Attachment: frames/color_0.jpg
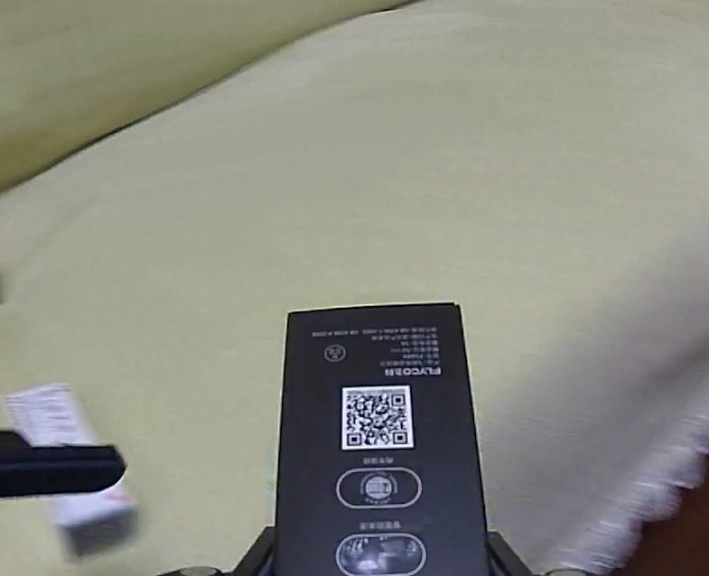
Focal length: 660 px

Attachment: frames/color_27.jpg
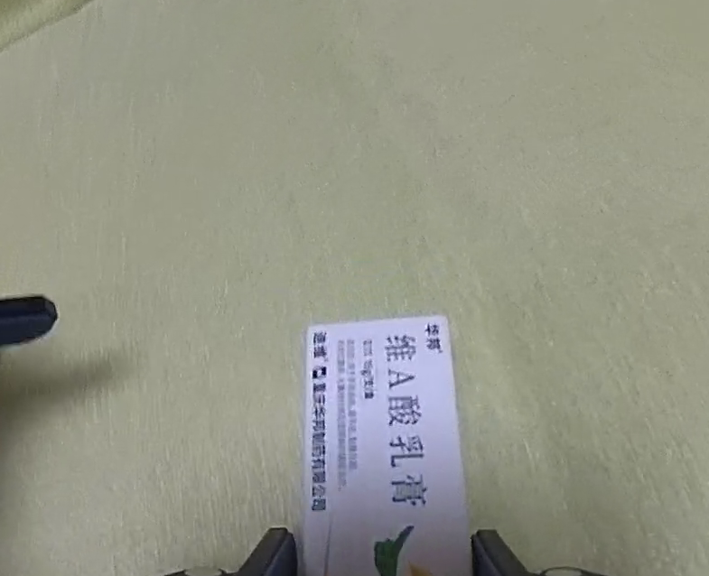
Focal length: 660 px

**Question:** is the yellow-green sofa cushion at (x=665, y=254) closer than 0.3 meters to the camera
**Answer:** Yes

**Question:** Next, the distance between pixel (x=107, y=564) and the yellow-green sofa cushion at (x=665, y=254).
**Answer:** Best guess: 0.201 meters.

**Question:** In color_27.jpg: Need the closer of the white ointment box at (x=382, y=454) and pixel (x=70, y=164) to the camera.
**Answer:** The nearer one is the white ointment box at (x=382, y=454).

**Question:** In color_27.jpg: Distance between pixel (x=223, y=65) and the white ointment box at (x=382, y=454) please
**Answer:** That's roughly 0.264 meters.

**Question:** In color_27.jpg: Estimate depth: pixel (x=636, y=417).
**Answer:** 0.173 meters or so.

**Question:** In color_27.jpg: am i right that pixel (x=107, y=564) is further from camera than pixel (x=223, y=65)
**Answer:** No

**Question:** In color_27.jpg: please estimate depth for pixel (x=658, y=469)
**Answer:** Looks like 0.163 meters.

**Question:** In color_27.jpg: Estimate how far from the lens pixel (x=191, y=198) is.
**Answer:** I'd estimate 0.276 meters.

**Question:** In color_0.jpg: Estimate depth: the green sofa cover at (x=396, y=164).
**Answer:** About 0.490 meters from the camera.

